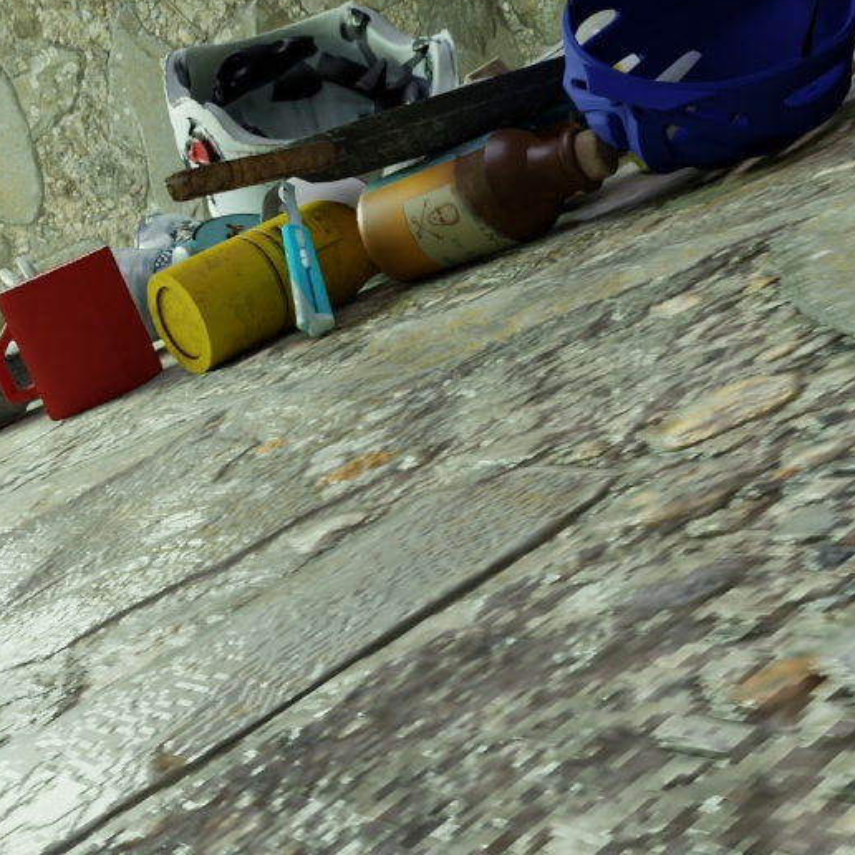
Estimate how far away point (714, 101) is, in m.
0.916
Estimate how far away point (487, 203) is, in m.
0.861
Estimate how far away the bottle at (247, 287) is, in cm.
98.3
